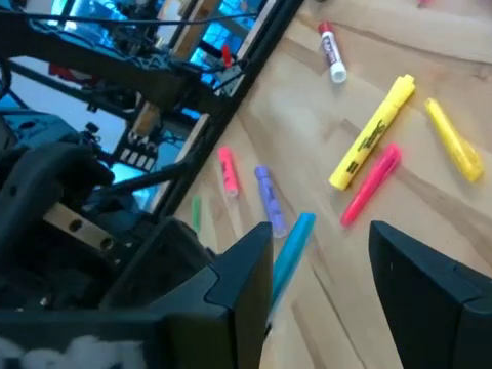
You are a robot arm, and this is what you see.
How much farther forward along the tool axis is the yellow highlighter near [403, 87] than the fingertips (mm)? around 211 mm
Tell me the horizontal and vertical moves to align the end effector with the yellow highlighter near [403, 87]. In mm, please. right: 85 mm / up: 30 mm
